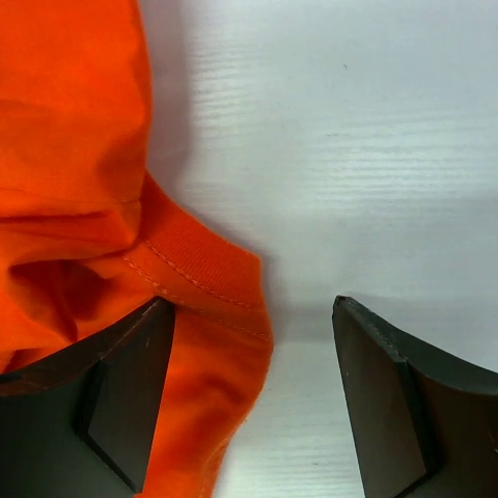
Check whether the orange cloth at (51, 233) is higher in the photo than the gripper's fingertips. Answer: yes
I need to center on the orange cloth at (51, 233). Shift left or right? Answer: left
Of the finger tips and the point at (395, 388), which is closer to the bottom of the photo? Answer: the point at (395, 388)
